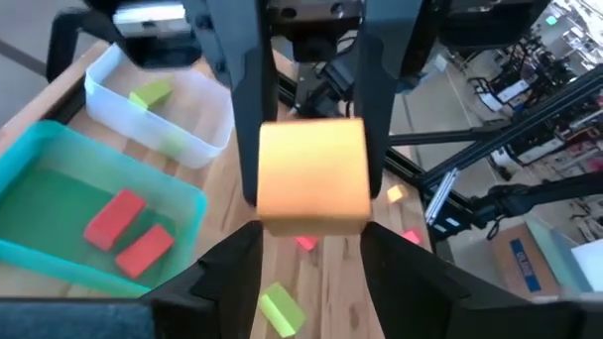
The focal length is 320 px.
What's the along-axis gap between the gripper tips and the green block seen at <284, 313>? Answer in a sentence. The forward offset of the green block seen at <284, 313> from the gripper's fingertips along the tool axis is 8.6 inches.
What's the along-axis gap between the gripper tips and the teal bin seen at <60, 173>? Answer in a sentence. The forward offset of the teal bin seen at <60, 173> from the gripper's fingertips along the tool axis is 9.4 inches.
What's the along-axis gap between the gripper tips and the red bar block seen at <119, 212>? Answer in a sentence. The forward offset of the red bar block seen at <119, 212> from the gripper's fingertips along the tool axis is 8.4 inches.
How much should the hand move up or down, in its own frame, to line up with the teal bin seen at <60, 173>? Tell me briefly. It's 2.3 inches down in the gripper's frame.
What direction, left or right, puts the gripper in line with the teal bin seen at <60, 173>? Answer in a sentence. Relative to my fingers, the teal bin seen at <60, 173> is on my left.
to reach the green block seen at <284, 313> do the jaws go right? no
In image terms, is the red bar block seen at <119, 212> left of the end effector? yes
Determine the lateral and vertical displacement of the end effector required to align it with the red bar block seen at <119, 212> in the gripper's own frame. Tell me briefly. Move the gripper 7.5 inches left and 3.7 inches down.
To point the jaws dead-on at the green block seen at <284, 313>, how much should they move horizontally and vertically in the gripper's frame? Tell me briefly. Move 0.6 inches left and 9.2 inches down.
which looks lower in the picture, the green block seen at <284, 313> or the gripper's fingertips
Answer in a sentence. The green block seen at <284, 313> is lower in the picture.
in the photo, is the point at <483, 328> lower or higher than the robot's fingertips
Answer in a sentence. In the photo, the point at <483, 328> appears lower than the robot's fingertips.
